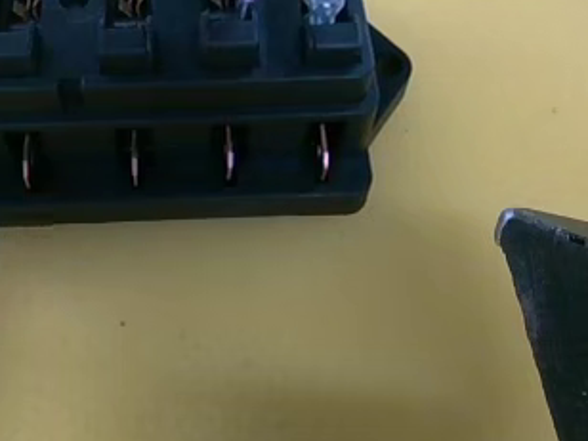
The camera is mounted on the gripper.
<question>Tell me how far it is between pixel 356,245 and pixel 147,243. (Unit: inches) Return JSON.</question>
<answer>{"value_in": 1.3}</answer>
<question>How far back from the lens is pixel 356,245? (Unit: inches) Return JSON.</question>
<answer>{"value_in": 4.9}</answer>
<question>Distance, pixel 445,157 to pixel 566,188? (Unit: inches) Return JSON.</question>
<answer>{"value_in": 0.8}</answer>
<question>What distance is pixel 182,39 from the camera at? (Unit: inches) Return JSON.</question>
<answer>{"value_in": 4.2}</answer>
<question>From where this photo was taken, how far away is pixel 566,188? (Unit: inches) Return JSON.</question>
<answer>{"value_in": 5.1}</answer>
